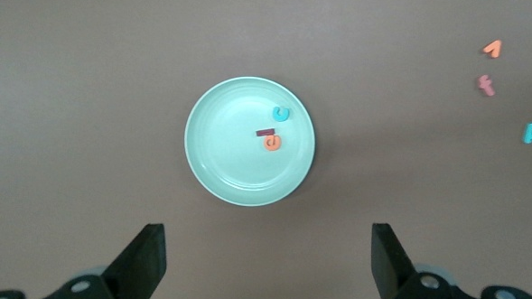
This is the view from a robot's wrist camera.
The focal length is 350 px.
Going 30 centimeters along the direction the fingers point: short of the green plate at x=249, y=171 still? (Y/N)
Y.
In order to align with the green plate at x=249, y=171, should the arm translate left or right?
Left.
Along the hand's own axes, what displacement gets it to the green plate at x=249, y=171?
5.6 centimeters left; 8.4 centimeters down; 37.8 centimeters forward.
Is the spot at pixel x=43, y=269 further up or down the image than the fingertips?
Down.
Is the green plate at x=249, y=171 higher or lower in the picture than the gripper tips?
Higher.
